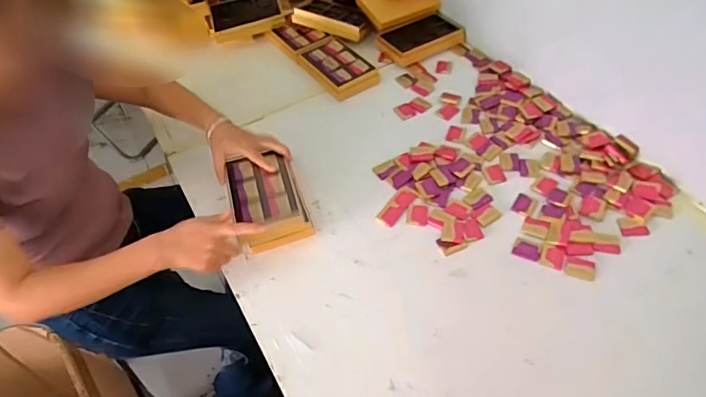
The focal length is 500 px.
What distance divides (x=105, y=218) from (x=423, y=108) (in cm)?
67.7

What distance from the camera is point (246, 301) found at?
0.765 m

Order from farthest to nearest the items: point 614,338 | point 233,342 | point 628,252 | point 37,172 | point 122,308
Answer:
point 233,342
point 122,308
point 37,172
point 628,252
point 614,338

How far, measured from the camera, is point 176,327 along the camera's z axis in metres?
1.004

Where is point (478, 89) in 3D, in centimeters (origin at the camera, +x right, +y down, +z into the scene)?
(26.5, -23.0, 106.2)

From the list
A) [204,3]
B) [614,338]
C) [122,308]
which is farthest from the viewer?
[204,3]

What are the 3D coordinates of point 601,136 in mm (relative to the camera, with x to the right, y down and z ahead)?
(449, -112, 910)

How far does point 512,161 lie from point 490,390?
419mm

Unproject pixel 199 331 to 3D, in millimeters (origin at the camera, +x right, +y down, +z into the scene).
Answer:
(-321, 277, 1053)

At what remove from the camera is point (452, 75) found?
3.621 ft

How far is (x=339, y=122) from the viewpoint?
1.026 m

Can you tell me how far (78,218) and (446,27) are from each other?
2.948 ft

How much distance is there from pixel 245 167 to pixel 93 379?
15.87 inches

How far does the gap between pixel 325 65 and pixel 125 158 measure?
1.414 meters

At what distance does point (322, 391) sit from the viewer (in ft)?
2.182

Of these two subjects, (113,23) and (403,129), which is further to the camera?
(113,23)

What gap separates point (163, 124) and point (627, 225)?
89.6 cm

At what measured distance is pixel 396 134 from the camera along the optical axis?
0.987 metres

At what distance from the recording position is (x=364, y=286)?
0.766m

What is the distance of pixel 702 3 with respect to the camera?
3.192 ft

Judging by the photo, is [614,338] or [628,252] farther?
[628,252]

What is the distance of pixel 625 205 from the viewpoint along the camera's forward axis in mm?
823

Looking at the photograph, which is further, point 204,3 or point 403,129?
point 204,3
